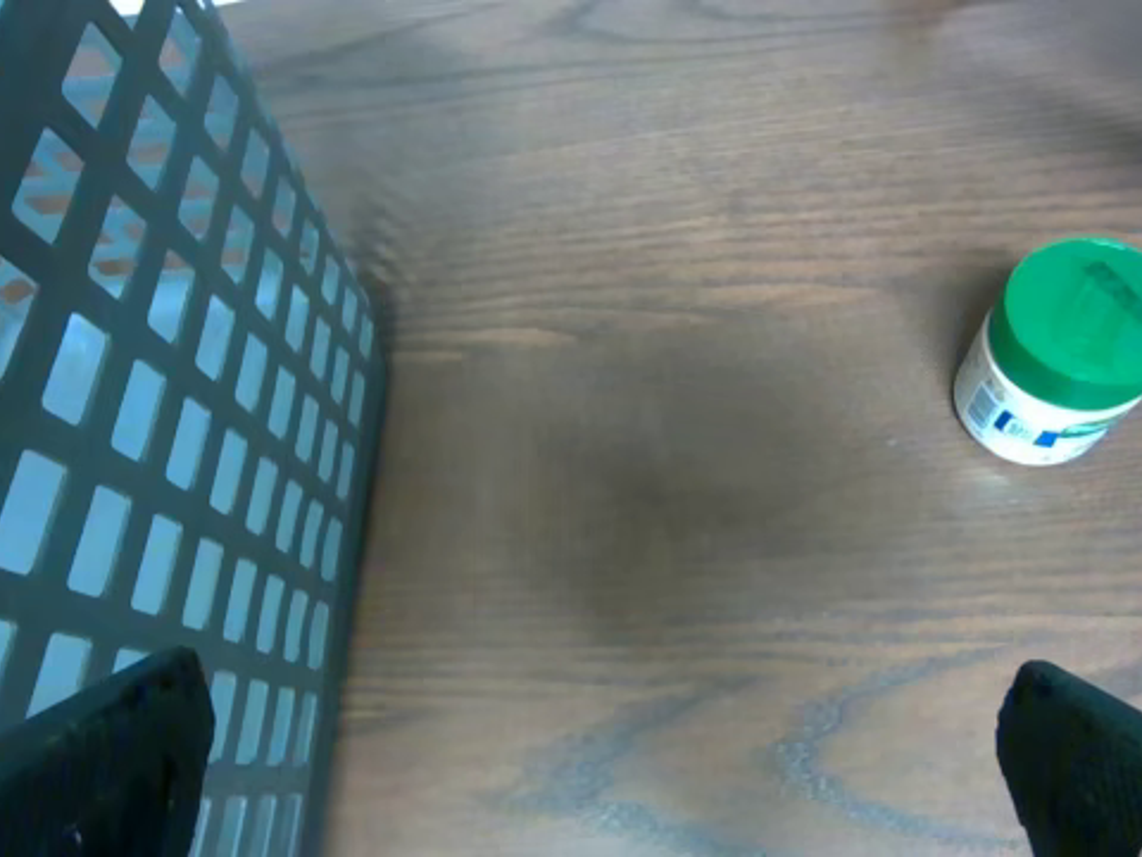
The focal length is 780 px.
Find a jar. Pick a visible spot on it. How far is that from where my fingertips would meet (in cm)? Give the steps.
Where the fingertips would meet: pixel (612, 703), depth ≈ 9.5 cm
Jar: pixel (1081, 336), depth ≈ 28.8 cm
Forward = object depth − fingertip depth = 28.8 − 9.5 = 19.3 cm
Right of the fingertips ≈ 17.4 cm
Down from the fingertips ≈ -6.9 cm
Straight-line distance = √(forward² + right² + down²) = √(19.3² + 17.4² + (-6.9)²) = 26.9 cm
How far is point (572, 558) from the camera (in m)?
0.366
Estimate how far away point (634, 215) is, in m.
0.444
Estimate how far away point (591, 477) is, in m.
0.382
